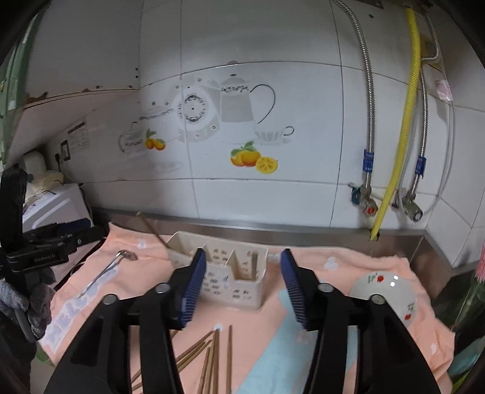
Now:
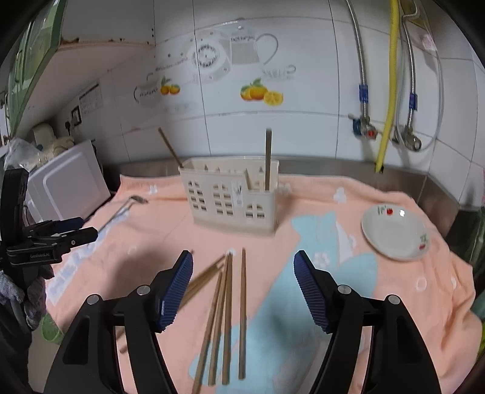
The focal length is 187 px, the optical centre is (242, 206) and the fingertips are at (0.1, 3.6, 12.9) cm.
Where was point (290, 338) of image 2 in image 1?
out of view
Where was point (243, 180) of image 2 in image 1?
[229, 272]
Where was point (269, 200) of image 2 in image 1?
[256, 287]
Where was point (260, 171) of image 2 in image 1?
[248, 256]
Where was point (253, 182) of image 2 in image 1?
[241, 263]
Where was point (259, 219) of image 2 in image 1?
[245, 300]
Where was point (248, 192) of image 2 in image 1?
[234, 281]
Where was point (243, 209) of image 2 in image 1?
[230, 292]
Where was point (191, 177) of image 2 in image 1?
[178, 256]
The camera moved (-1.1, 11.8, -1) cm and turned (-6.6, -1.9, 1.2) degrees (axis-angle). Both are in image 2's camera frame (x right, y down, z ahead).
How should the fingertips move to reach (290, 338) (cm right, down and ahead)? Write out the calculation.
Same point in image 1: out of view, so can't triangulate
Depth by eye ≈ 20.3 cm
Right of the camera ≈ 6.6 cm
Down from the camera ≈ 18.1 cm
From the fingertips = (right, down, depth) - fingertips = (6.6, 18.1, 20.3) - (0.1, 3.6, 12.9) = (6.5, 14.5, 7.4) cm
Between the fingers? no
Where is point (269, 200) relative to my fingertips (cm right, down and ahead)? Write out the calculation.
Same point in image 1: (256, 287)
Lens distortion: too large to triangulate
Depth by eye ≈ 33.0 cm
Right of the camera ≈ 5.0 cm
Down from the camera ≈ -1.1 cm
From the fingertips = (right, down, depth) - fingertips = (5.0, -1.1, 33.0) - (0.1, 3.6, 12.9) = (4.9, -4.7, 20.1) cm
Between the fingers? no
